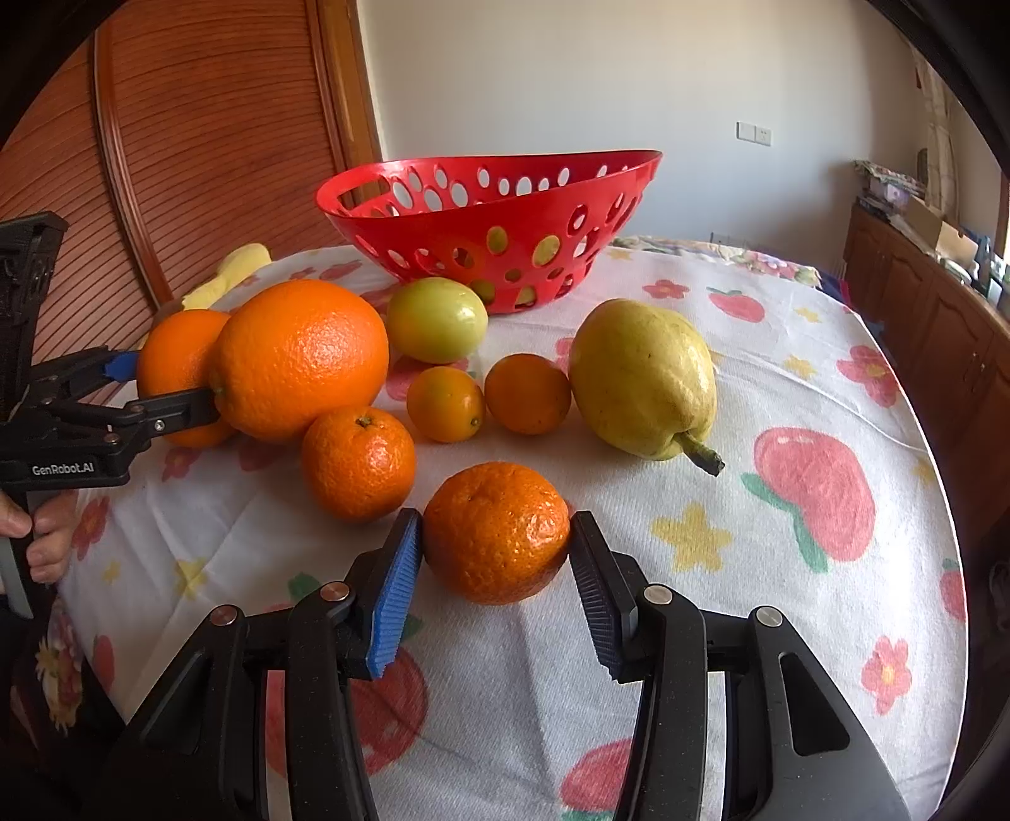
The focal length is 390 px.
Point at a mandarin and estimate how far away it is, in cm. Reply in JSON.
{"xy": [496, 534], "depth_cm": 10.0}
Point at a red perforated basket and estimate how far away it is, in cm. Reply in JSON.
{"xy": [442, 240], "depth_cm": 17.9}
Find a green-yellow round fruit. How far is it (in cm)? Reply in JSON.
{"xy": [437, 319], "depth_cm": 19.3}
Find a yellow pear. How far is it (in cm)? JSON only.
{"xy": [644, 379], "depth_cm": 12.8}
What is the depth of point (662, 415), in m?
0.127
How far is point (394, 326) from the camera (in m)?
0.201
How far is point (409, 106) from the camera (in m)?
1.544
